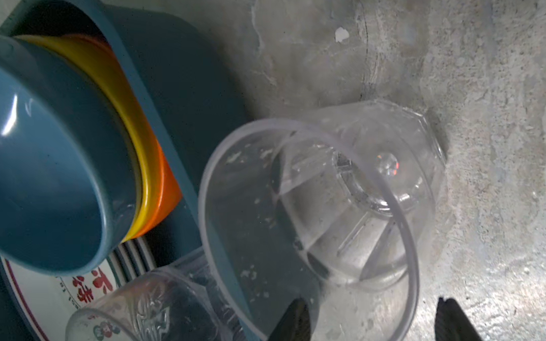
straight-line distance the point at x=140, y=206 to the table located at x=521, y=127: 0.19m.
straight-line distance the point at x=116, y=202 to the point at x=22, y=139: 0.09m.
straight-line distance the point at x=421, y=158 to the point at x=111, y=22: 0.16m.
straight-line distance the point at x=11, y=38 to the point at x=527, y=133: 0.23m.
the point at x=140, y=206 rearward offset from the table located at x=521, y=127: 0.07m.
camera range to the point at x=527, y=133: 0.13m.
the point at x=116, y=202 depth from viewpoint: 0.18m.
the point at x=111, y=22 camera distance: 0.17m.
